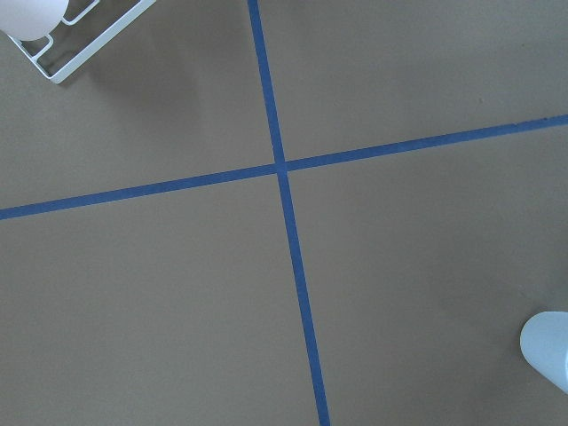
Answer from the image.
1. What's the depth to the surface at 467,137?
Approx. 40.6 centimetres.
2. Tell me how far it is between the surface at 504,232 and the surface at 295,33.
Approx. 28.3 centimetres.
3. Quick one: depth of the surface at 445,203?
Approx. 40.2 centimetres.
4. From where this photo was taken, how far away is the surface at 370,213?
Approx. 40.2 centimetres.
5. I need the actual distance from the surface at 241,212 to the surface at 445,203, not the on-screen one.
Approx. 19.8 centimetres.
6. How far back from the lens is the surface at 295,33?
Approx. 41.2 centimetres.
